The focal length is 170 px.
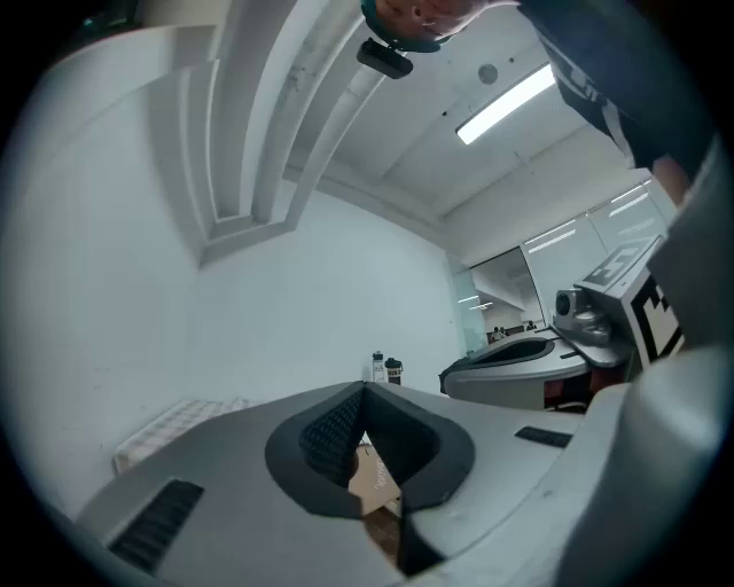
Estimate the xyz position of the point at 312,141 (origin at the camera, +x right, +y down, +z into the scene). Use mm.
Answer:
(-651, -1808, 1606)

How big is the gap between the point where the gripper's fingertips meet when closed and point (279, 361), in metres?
0.971

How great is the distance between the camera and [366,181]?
2.119 meters

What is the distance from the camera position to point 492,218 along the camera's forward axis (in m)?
2.397

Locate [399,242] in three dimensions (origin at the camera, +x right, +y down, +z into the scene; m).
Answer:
(0.358, -0.568, 1.855)

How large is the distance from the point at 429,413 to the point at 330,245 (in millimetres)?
1357

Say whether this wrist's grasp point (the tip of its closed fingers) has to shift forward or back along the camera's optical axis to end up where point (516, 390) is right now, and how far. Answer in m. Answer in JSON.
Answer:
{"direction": "back", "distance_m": 0.031}

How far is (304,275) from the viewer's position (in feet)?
3.672

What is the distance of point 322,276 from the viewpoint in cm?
119.1

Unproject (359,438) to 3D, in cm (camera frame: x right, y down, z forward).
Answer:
(-0.5, 9.5, 9.3)

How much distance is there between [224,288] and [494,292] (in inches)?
190.96

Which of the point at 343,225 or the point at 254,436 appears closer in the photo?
the point at 254,436

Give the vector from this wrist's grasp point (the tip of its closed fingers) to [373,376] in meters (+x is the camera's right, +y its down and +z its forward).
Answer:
(0.031, 0.501, 0.971)

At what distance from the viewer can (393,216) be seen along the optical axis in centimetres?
224.5

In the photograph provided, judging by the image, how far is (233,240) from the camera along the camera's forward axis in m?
0.910

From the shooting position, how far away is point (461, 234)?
9.310 feet

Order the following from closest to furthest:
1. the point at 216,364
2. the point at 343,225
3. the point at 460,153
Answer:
the point at 216,364, the point at 343,225, the point at 460,153

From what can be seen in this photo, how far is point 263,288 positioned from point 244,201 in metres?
0.599

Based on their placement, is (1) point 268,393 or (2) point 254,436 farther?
(1) point 268,393

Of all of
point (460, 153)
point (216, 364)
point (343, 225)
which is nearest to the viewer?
point (216, 364)

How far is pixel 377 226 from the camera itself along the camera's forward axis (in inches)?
68.02

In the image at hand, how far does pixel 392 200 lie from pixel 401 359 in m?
2.132

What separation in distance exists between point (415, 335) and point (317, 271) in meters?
1.038

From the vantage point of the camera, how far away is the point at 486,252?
8.220 feet

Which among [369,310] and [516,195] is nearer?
[369,310]

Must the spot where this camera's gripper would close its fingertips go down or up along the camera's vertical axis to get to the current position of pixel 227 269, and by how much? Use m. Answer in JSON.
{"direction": "up", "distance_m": 0.192}

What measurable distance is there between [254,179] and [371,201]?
5.058 ft
